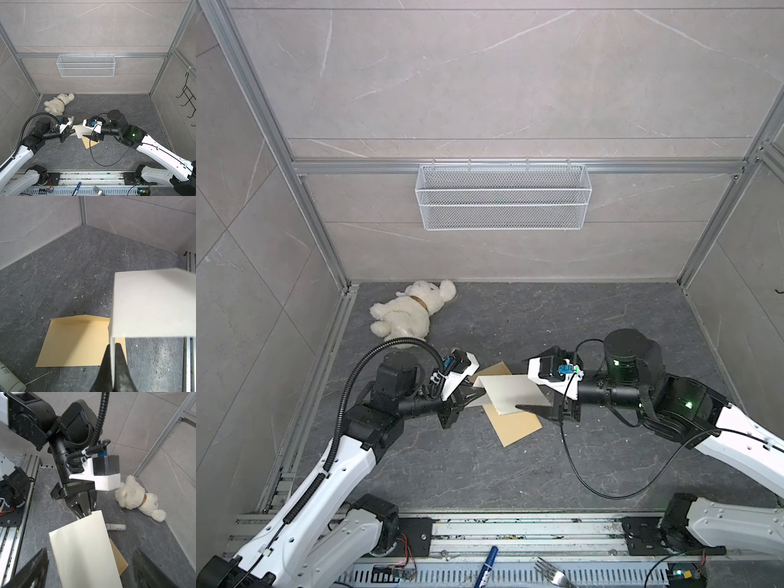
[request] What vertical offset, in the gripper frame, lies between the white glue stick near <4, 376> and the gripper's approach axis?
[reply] Jog 165 millimetres down.
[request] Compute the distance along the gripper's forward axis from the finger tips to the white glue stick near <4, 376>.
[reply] 69 millimetres from the fingertips.
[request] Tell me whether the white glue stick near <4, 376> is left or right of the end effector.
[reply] Pretty sure it's left.
